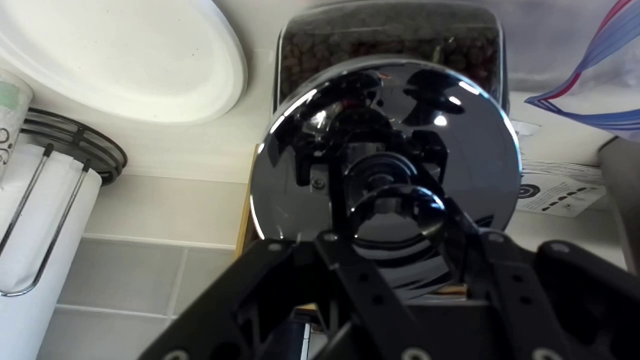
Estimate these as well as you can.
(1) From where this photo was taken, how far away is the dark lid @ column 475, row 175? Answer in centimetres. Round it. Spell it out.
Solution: eighteen centimetres
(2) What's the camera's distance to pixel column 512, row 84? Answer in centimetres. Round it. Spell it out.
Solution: thirty-two centimetres
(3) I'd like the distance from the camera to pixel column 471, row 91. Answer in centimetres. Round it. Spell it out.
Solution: seventeen centimetres
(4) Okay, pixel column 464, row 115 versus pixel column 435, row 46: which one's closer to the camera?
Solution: pixel column 464, row 115
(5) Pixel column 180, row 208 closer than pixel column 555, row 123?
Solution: no
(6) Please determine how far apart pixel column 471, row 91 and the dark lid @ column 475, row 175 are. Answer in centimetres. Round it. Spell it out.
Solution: four centimetres
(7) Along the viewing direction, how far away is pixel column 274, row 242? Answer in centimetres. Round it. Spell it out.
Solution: twelve centimetres
